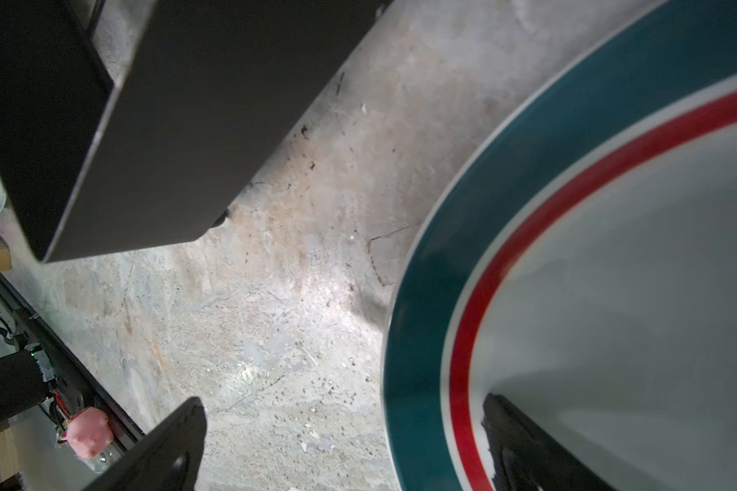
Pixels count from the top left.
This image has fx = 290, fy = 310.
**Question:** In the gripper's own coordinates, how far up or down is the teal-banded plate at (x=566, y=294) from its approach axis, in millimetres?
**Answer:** 39 mm up

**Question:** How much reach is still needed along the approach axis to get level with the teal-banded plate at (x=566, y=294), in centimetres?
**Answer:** 0.7 cm

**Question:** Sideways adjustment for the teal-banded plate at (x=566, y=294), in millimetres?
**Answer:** 66 mm to the right

